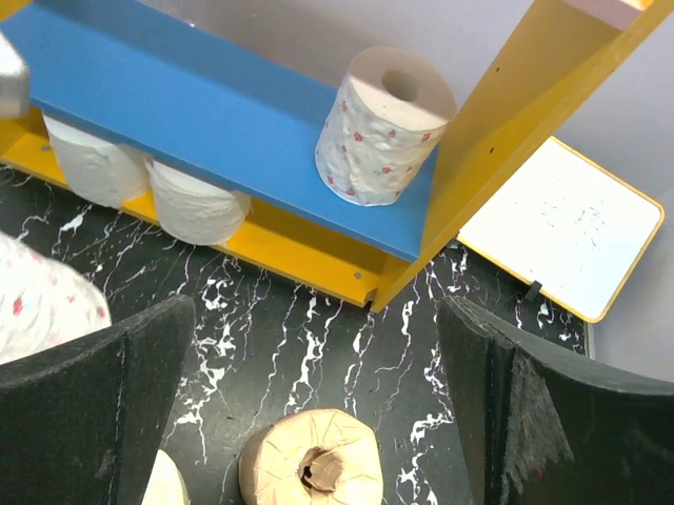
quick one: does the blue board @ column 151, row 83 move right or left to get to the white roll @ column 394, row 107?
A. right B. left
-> A
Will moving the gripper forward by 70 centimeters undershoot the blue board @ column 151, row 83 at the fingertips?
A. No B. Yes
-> A
